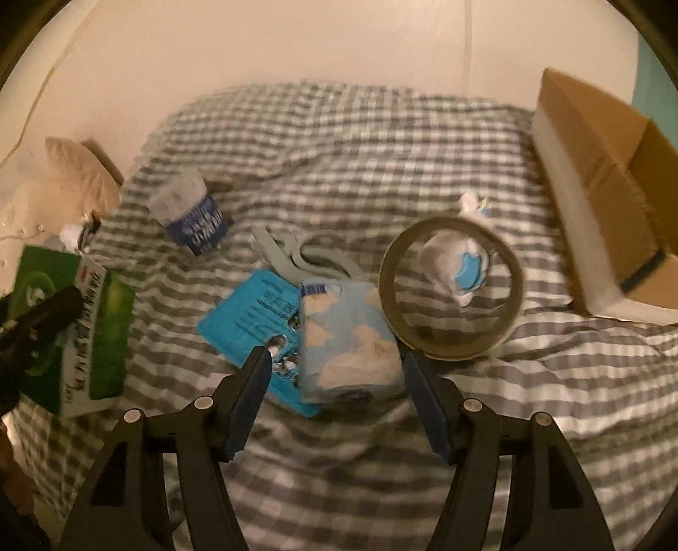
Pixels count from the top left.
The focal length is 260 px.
Measured from the camera, the spot at pixel (423, 131) is 0.245 m away.
Of the spot at pixel (259, 237) and the spot at pixel (203, 377), the one with the larger depth is the spot at pixel (259, 237).
Between the spot at pixel (184, 298) and the spot at pixel (535, 287), the one closer to the camera is the spot at pixel (535, 287).
